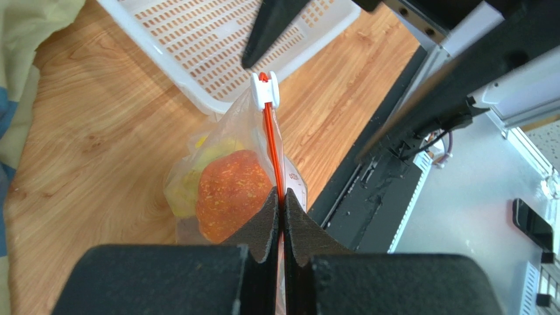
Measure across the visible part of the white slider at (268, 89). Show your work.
Actual size ≈ 1.1 cm
Endpoints: (252, 92), (278, 88)
Apparent size = sqrt((278 - 252)^2 + (92 - 88)^2) = 26 px
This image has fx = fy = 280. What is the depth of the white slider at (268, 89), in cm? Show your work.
Distance = focal length * actual size / apparent size = 280 * 1.1 / 26 = 11.8 cm
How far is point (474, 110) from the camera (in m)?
0.468
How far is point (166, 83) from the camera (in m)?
0.400
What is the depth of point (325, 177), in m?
0.474
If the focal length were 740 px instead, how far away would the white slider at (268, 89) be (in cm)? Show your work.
Distance = focal length * actual size / apparent size = 740 * 1.1 / 26 = 31.3 cm
